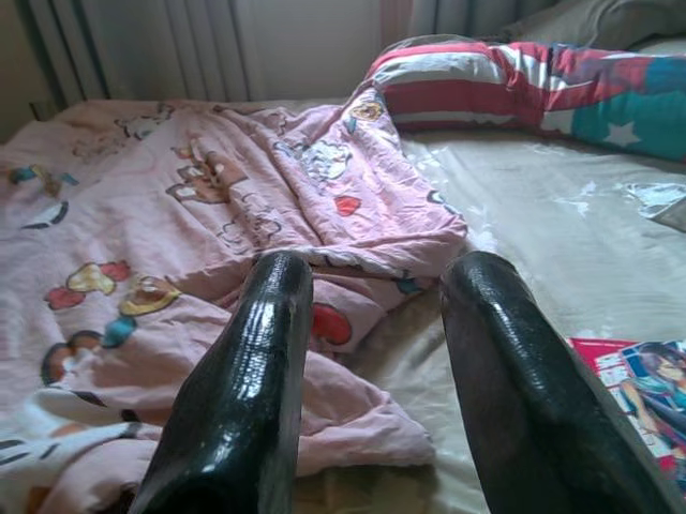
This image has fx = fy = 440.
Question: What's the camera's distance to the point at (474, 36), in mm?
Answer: 1383 millimetres

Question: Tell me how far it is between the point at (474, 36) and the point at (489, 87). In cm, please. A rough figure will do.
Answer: 51 centimetres

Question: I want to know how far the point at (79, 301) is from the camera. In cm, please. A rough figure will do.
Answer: 55 centimetres

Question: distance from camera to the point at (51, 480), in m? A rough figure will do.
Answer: 0.30 metres

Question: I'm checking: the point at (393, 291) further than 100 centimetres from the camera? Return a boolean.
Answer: False

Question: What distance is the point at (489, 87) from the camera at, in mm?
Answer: 997 millimetres

